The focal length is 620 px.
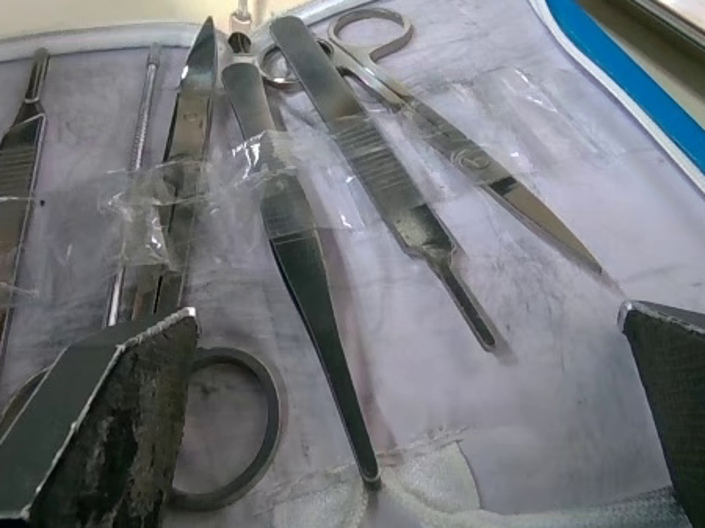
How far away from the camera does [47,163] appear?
0.463 feet

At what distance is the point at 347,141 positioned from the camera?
0.447 ft

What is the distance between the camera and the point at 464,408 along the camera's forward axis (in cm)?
9.5

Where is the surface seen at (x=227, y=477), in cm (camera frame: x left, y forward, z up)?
(1.9, 9.0, -3.2)

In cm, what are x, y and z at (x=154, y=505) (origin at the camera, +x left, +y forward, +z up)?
(2.7, 8.1, -3.2)

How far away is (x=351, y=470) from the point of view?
9.0 centimetres

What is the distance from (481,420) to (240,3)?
151mm

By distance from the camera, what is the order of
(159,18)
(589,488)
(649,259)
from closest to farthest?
(589,488), (649,259), (159,18)

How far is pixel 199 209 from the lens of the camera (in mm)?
125

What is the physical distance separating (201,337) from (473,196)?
0.196ft

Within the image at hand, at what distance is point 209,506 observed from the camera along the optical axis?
86 millimetres

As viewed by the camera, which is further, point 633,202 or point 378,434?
point 633,202

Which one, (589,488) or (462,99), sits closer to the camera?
(589,488)

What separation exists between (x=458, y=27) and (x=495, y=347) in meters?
0.104

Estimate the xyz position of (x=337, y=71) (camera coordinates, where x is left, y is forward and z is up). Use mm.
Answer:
(4, 158, 49)

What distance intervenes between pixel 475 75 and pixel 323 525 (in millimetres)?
113

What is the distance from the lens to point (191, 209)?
0.123 metres

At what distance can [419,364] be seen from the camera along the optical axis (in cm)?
10.1

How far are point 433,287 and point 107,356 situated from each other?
5.8 centimetres

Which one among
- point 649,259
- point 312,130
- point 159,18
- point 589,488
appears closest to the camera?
point 589,488

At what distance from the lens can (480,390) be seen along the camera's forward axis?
0.097m

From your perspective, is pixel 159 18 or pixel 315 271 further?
pixel 159 18

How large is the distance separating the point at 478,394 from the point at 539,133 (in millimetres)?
66
